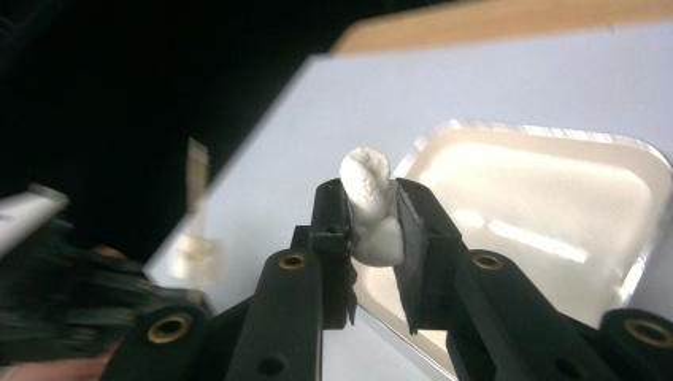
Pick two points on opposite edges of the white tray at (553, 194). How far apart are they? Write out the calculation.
Physical size: about 14.3 cm
Opposite edges: (452, 122), (647, 257)
Size in the image = sqrt((647 - 452)^2 + (257 - 122)^2) = 237 px
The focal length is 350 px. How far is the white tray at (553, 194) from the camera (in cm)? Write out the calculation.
Distance from the camera = focal length * physical size / size in the image = 350 * 14.3 / 237 = 21.1 cm
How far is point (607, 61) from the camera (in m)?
0.230
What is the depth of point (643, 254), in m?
0.145
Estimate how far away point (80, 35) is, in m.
0.810
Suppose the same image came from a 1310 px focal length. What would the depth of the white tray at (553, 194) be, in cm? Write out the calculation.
Distance from the camera = focal length * physical size / size in the image = 1310 * 14.3 / 237 = 79.0 cm
